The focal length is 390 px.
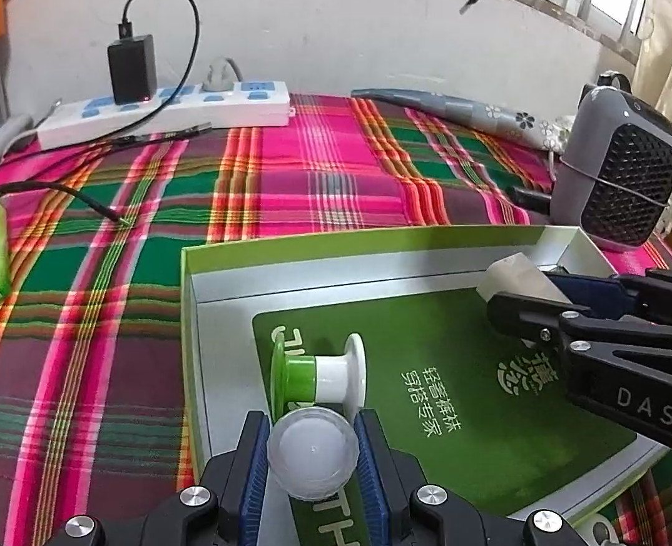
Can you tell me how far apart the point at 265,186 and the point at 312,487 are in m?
0.20

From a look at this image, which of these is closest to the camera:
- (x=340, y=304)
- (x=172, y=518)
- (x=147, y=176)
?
(x=172, y=518)

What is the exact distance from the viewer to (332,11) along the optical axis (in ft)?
1.48

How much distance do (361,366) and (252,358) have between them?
5.4 cm

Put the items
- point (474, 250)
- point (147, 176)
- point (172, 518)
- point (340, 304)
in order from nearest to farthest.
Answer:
point (172, 518) < point (340, 304) < point (474, 250) < point (147, 176)

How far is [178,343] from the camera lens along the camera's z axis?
15.9 centimetres

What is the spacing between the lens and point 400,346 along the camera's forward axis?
17.2cm

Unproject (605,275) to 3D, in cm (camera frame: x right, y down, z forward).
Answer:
(17.1, -0.4, 20.1)

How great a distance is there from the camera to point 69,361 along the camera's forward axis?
14.2 centimetres

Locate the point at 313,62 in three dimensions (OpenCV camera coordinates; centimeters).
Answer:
(-2.7, -30.7, 50.0)

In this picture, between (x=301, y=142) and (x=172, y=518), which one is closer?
(x=172, y=518)

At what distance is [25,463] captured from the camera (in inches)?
4.08

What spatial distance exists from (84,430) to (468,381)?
168mm

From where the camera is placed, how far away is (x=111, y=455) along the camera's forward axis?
0.383ft

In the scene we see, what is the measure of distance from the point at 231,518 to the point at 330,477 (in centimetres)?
4.3

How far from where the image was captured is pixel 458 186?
11.28 inches

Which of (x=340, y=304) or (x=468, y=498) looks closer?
(x=468, y=498)

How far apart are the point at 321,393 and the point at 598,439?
146 millimetres

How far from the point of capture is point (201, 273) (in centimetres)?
16.2

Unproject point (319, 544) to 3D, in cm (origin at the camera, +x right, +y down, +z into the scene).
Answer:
(-0.4, 9.0, 10.6)

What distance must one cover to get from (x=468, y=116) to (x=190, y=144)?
30.4 cm

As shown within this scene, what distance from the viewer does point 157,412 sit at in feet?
0.44

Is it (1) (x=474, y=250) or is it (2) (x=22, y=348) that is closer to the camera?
(2) (x=22, y=348)
